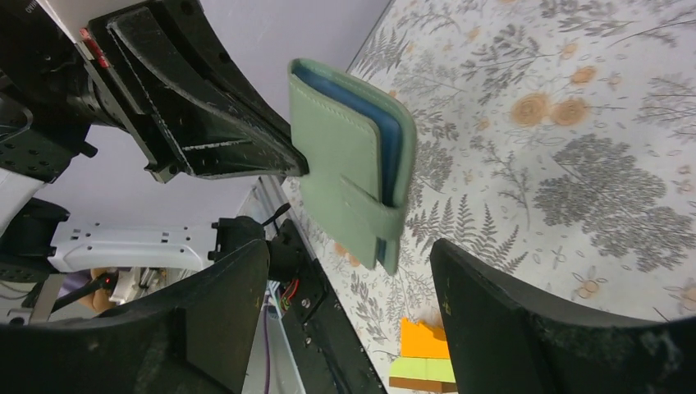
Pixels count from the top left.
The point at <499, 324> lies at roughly 82mm from the camera.
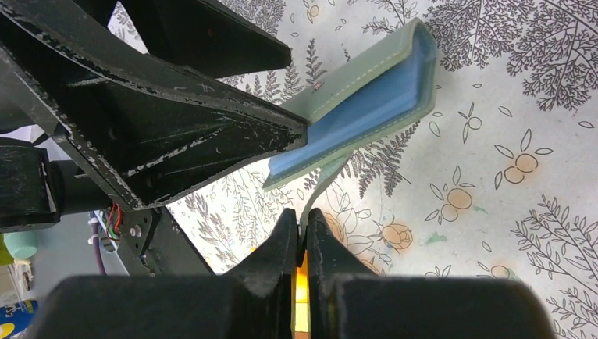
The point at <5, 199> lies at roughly 306mm from the camera.
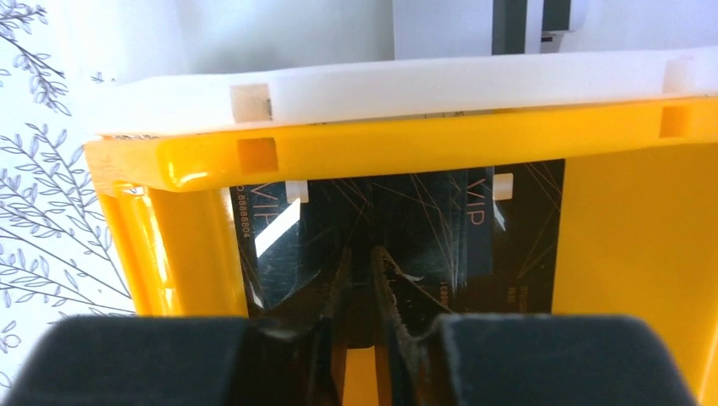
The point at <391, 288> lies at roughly 96mm from the camera.
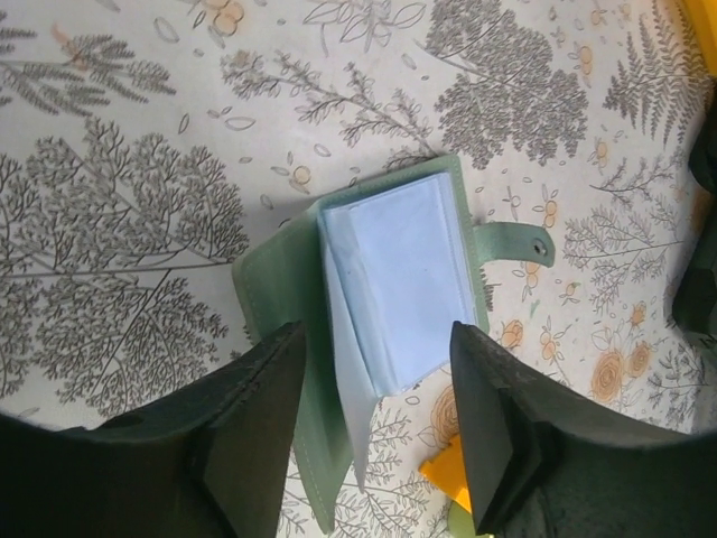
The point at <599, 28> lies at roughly 290mm from the camera.
